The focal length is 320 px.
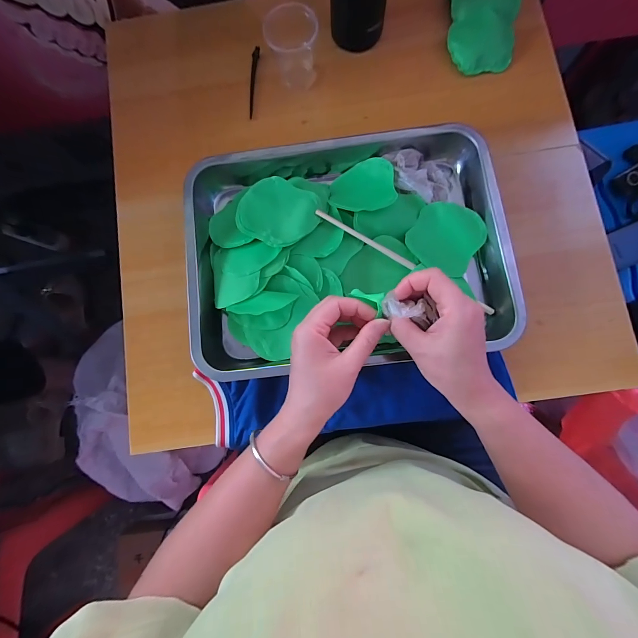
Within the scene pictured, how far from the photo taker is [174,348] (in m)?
0.395

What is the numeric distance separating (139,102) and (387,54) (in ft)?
1.243

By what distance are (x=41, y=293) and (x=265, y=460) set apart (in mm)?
937

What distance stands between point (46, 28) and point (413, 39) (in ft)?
1.882

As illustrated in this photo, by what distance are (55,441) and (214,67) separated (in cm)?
94.8

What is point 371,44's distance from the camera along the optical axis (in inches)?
17.82

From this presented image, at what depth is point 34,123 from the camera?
85.3 centimetres

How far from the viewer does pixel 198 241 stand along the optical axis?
0.372m

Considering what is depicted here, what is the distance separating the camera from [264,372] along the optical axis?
1.146ft

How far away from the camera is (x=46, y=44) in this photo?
1.696 ft

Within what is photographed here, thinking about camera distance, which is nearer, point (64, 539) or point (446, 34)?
point (446, 34)

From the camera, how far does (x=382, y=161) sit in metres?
0.390

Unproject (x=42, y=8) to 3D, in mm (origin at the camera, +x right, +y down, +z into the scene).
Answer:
(-413, -465, 476)

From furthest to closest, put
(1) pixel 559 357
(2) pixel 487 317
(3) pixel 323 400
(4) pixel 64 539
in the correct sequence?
(4) pixel 64 539, (1) pixel 559 357, (2) pixel 487 317, (3) pixel 323 400

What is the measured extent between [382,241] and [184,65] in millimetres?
479

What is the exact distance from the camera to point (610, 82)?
893mm

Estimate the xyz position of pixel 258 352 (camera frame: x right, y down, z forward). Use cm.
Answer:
(-6.8, 3.8, 35.5)

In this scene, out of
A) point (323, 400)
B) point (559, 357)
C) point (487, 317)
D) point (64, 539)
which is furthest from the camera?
point (64, 539)

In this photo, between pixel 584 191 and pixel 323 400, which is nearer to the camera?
pixel 323 400

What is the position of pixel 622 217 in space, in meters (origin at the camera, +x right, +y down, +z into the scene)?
(0.476, -0.158, 0.498)

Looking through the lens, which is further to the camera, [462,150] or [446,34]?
[446,34]

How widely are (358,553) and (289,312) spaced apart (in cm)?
22.6

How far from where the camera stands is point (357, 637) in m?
0.161
